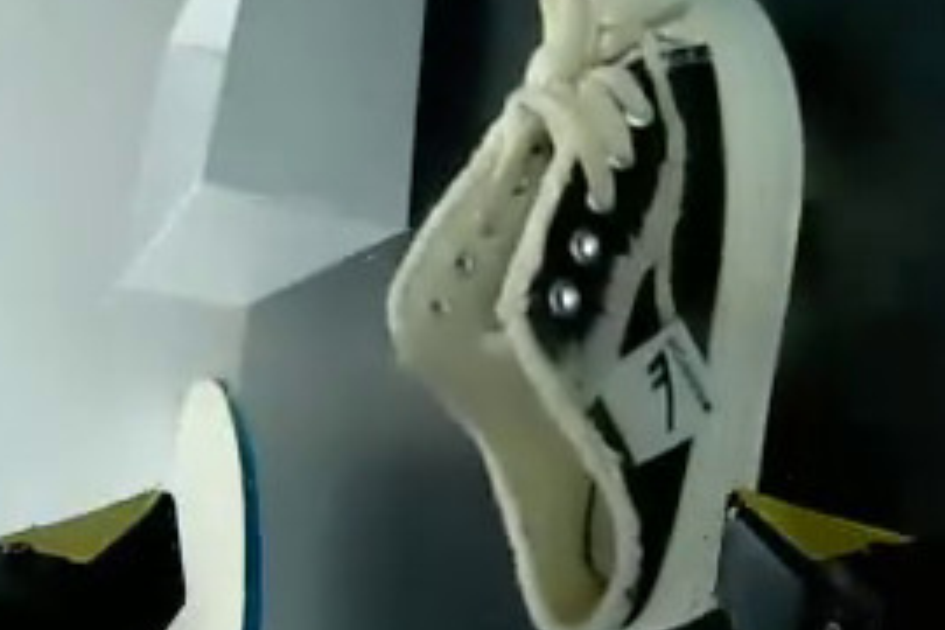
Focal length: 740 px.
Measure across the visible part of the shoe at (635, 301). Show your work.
True span: about 13.4 cm
Edges: (405, 262), (781, 327)
Apparent span = sqrt((781 - 405)^2 + (327 - 262)^2) = 382 px
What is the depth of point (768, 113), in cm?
23.5
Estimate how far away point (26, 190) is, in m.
1.434
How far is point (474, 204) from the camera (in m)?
0.265
